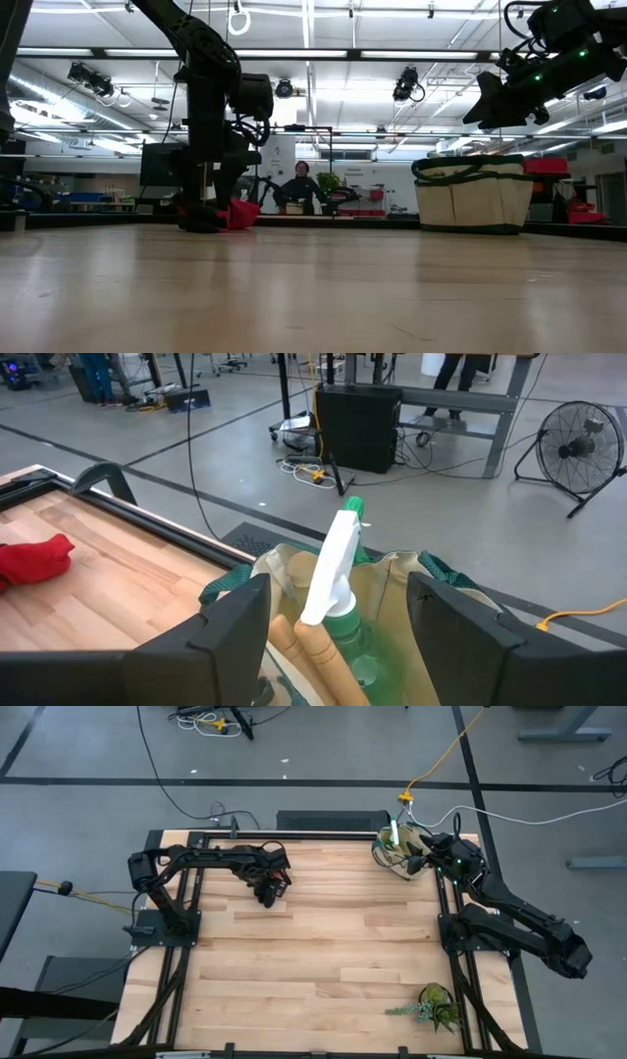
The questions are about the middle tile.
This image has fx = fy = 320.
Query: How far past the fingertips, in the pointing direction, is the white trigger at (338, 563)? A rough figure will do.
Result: 0.08 m
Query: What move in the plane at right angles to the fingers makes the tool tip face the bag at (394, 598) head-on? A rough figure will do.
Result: 0.05 m right, 0.06 m down
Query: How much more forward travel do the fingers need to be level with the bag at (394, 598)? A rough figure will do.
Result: 0.09 m
